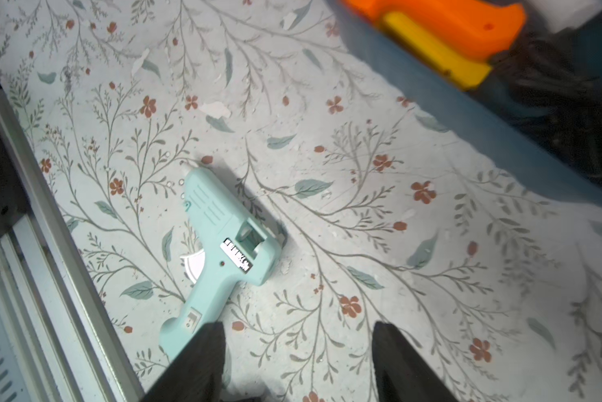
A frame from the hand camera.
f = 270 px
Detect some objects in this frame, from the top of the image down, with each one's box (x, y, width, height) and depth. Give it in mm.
yellow plastic object: [380, 12, 112, 78], 177 mm
mint green glue gun: [159, 167, 122, 195], 205 mm

